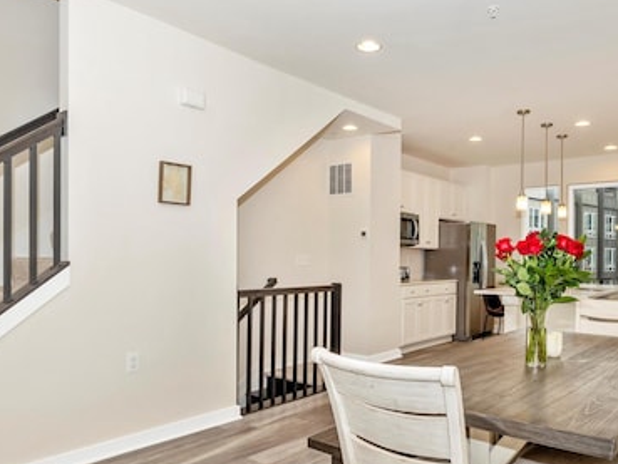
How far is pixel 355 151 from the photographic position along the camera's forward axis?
5.67 metres

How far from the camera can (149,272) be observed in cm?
339

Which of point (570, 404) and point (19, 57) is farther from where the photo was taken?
point (19, 57)

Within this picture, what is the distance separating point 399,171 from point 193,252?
3001 mm

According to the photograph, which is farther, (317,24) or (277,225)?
(277,225)

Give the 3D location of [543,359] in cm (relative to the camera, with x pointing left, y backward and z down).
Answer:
(-105, -216, 57)

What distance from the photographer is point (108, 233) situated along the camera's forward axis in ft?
10.5

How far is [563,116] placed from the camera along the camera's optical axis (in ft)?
16.4

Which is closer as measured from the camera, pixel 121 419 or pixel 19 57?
pixel 121 419

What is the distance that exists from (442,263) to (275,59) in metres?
4.19

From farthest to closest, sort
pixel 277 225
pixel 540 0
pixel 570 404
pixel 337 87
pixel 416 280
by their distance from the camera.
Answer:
pixel 416 280, pixel 277 225, pixel 337 87, pixel 540 0, pixel 570 404

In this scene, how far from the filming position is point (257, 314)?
529 centimetres

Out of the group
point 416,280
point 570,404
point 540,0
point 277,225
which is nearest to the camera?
point 570,404

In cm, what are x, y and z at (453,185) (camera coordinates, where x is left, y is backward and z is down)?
(-214, -747, -68)

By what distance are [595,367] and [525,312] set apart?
38 centimetres

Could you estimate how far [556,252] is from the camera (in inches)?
82.9

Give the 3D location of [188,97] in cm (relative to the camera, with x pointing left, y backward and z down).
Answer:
(77, -359, -87)

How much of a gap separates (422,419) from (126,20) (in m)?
3.05

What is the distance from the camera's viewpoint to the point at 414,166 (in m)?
7.45

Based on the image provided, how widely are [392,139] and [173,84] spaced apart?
2828 millimetres

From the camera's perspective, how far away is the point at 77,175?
10.2 feet

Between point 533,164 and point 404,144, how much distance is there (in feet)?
7.09

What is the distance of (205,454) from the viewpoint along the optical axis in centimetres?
310
